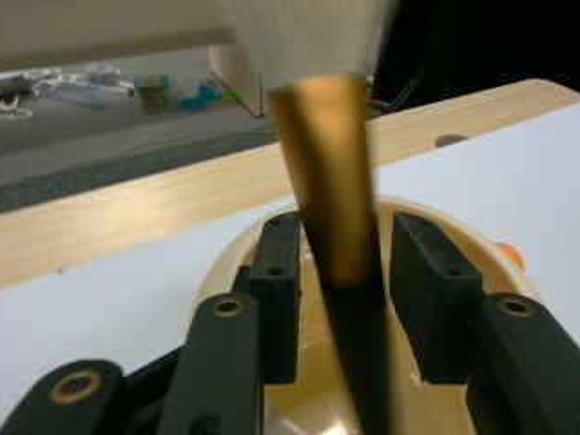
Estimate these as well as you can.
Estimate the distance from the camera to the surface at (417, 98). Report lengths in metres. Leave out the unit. 1.34
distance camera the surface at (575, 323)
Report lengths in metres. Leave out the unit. 0.21
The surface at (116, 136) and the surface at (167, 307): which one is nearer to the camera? surface at (167, 307)
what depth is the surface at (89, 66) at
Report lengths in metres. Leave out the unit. 2.11
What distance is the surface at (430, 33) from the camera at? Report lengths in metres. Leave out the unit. 1.20
